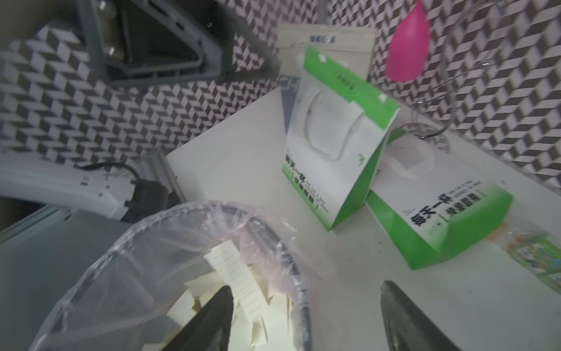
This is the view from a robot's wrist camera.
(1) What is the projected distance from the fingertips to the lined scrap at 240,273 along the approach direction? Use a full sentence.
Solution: The gripper's remaining advance to be level with the lined scrap at 240,273 is 12.7cm.
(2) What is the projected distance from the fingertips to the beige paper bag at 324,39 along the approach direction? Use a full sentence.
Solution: The remaining forward travel before the fingers are even with the beige paper bag at 324,39 is 36.2cm.
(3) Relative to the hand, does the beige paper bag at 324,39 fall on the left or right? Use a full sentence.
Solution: To line up with the beige paper bag at 324,39, the gripper must shift right.
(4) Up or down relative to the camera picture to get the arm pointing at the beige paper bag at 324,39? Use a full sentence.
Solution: To be aimed dead at the beige paper bag at 324,39, I should move in my camera view up.
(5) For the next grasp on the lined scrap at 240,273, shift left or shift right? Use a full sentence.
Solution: Compared with the jaws, the lined scrap at 240,273 is off to the left.
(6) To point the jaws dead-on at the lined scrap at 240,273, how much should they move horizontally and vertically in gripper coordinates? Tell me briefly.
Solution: Move the gripper 7.6cm to the left and 14.0cm down.
